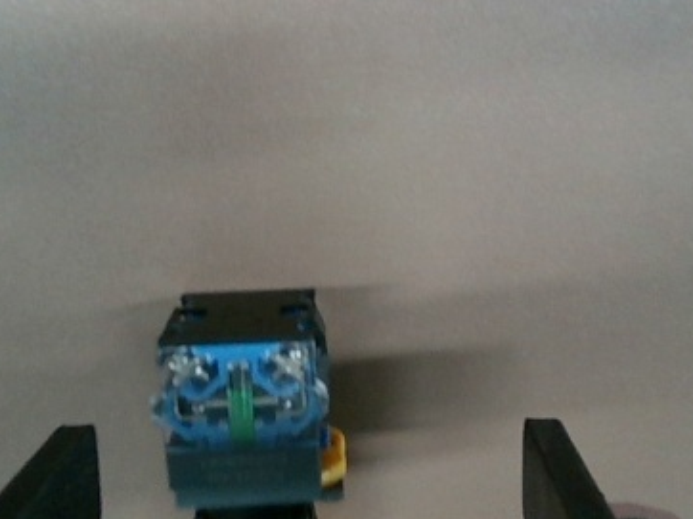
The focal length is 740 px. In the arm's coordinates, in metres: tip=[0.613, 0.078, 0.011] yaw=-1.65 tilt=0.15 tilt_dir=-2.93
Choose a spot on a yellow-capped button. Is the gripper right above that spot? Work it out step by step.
Yellow-capped button: pixel (240, 410)
Going straight down, the gripper lands at: (313, 440)
Error right in the image ≈ -0.015 m
Error up in the image ≈ 0.011 m
Image right, in the arm's axes = (cos(yaw), sin(yaw)) = (cos(-1.65), sin(-1.65)) = (-0.079, -0.997)
Image up, in the arm's axes = (-sin(yaw), cos(yaw)) = (0.997, -0.079)
Move = error right · image right + error up · image up = -0.015 · (-0.079, -0.997) + 0.011 · (0.997, -0.079) = (0.012, 0.014) m
Goal = tip + move = (0.613, 0.078) + (0.012, 0.014) = (0.625, 0.092) m
Length of the move = √(0.012² + 0.014²) = 0.018 m
Lined up (within 0.02 m)? 0.018 < 0.02, so yes
